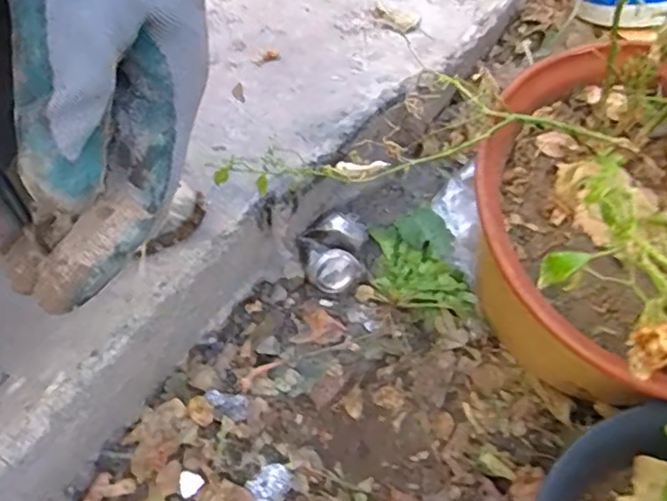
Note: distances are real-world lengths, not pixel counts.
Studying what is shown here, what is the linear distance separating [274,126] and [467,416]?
424mm

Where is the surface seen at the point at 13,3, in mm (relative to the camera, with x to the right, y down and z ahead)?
(-86, -67, 165)

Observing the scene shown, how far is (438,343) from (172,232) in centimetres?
35.8

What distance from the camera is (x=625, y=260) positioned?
0.62 metres

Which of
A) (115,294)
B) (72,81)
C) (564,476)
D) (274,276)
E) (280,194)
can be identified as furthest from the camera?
(274,276)

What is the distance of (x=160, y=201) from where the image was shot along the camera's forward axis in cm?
20.6

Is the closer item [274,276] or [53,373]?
[53,373]

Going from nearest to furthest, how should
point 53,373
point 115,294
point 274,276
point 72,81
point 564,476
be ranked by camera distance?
point 72,81 < point 564,476 < point 53,373 < point 115,294 < point 274,276

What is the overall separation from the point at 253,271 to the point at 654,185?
1.499ft

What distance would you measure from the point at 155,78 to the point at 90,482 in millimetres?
531

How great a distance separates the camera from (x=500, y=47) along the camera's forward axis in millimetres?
990

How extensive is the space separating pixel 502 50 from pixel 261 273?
56.1 cm

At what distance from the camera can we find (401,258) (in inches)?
29.62

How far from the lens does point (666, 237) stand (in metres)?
0.62

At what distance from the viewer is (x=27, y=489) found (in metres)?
0.52

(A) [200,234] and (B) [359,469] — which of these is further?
(B) [359,469]

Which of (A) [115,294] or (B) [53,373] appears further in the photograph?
(A) [115,294]

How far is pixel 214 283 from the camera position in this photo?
2.135 ft

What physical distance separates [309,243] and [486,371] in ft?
0.91

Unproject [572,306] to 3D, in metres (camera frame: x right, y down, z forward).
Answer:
(0.237, 0.055, 0.604)

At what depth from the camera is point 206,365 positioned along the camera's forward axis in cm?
68.9

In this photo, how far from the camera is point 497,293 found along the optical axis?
700mm

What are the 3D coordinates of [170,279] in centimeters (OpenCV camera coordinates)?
(-15.7, 2.8, 58.8)
